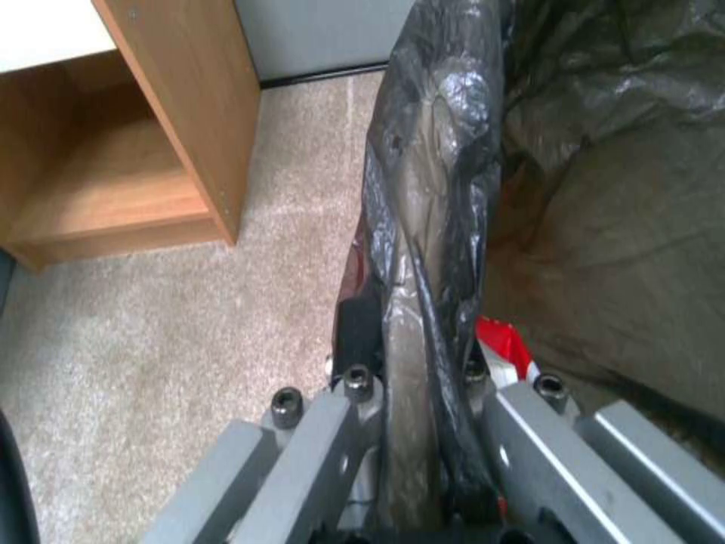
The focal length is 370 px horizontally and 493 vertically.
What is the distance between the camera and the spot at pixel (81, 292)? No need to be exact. about 65 cm
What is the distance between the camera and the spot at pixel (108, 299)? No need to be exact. about 64 cm
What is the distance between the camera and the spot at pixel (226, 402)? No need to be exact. about 54 cm
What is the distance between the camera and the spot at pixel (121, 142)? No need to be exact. about 71 cm
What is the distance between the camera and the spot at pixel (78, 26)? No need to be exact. about 37 cm
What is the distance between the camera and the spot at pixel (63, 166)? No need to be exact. about 70 cm
